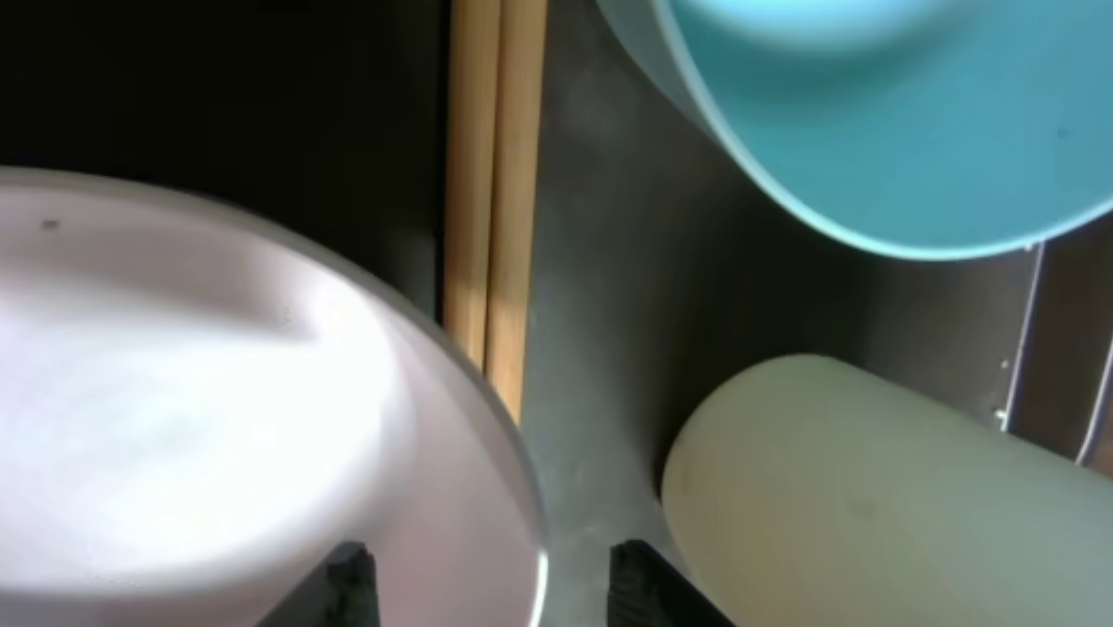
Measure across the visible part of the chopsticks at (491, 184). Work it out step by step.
Physical size ≈ 1.6 cm
Opposite edges: (446, 182), (535, 186)
Apparent size = √((535 - 446)² + (186 - 182)²) = 89 px
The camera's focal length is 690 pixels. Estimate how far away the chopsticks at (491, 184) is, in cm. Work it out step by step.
Distance from the camera = focal length · physical size / apparent size = 690 · 1.6 / 89 = 12.4 cm
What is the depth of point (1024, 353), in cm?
17.8
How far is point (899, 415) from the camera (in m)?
0.124
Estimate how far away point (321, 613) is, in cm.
7.0
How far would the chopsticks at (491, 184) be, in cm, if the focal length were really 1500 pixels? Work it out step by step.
Distance from the camera = focal length · physical size / apparent size = 1500 · 1.6 / 89 = 27.0 cm
